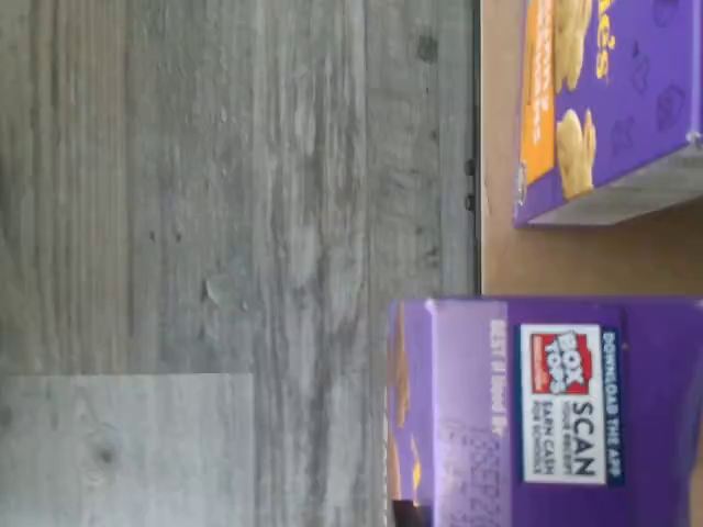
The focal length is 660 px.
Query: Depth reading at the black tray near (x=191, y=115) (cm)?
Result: not in view
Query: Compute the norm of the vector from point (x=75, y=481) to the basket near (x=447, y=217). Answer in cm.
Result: not in frame
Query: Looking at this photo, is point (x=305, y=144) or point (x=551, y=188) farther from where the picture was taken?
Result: point (x=305, y=144)
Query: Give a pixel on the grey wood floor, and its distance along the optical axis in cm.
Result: (x=220, y=220), 43.0 centimeters
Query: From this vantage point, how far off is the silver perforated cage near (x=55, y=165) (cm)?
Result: not in frame
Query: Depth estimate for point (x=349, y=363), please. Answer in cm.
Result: 42.8
